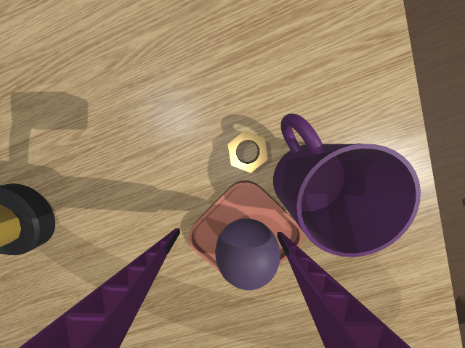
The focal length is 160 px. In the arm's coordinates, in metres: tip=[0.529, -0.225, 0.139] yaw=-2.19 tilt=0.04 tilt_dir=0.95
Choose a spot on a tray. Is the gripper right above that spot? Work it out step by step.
Tray: at (237, 207)
Going straight down, the gripper lands at: (230, 212)
Error right in the image ≈ 0.008 m
Error up in the image ≈ 0.007 m
Image right, in the arm's axes = (cos(yaw), sin(yaw)) = (cos(-2.19), sin(-2.19)) = (-0.580, -0.814)
Image up, in the arm's axes = (-sin(yaw), cos(yaw)) = (0.814, -0.580)
Move = error right × image right + error up × image up = 0.008 × (-0.580, -0.814) + 0.007 × (0.814, -0.580) = (0.001, -0.011) m
New position = tip + move = (0.529, -0.225) + (0.001, -0.011) = (0.530, -0.236) m
Distance to move = √(0.001² + (-0.011)²) = 0.011 m
Lined up (within 0.02 m)? 0.011 < 0.02, so yes
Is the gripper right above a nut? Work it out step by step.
Nut: at (261, 151)
Going straight down, the gripper lands at: (230, 212)
Error right in the image ≈ 0.029 m
Error up in the image ≈ 0.076 m
Image right, in the arm's axes = (cos(yaw), sin(yaw)) = (cos(-2.19), sin(-2.19)) = (-0.580, -0.814)
Image up, in the arm's axes = (-sin(yaw), cos(yaw)) = (0.814, -0.580)
Move = error right × image right + error up × image up = 0.029 × (-0.580, -0.814) + 0.076 × (0.814, -0.580) = (0.045, -0.068) m
New position = tip + move = (0.529, -0.225) + (0.045, -0.068) = (0.574, -0.293) m
Distance to move = √(0.045² + (-0.068)²) = 0.082 m
Lined up (within 0.02 m)? 0.082 ≥ 0.02, so no
